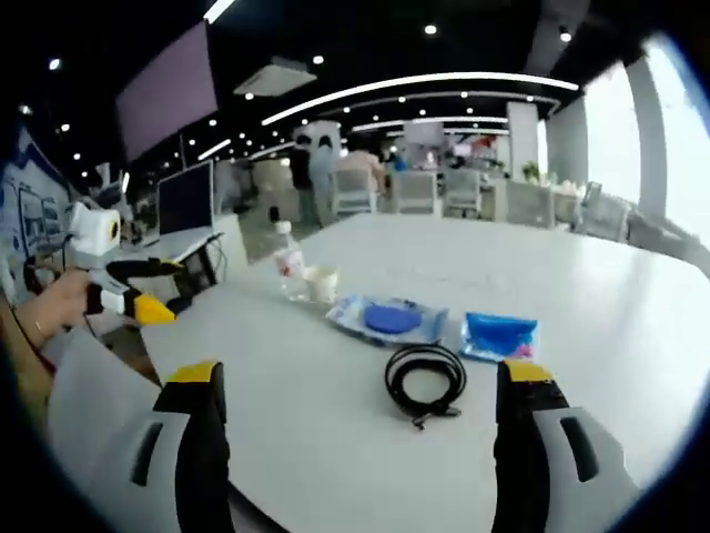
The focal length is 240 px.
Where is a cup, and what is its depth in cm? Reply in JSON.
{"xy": [318, 282], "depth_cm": 43.5}
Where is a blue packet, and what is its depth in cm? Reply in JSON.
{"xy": [492, 338], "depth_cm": 31.9}
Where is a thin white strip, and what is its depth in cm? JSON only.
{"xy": [445, 77], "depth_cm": 280.0}
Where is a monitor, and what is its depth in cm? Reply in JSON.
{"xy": [185, 202], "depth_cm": 64.6}
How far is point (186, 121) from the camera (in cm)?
47.0
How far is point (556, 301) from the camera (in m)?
0.38
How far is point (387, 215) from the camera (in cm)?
117.9
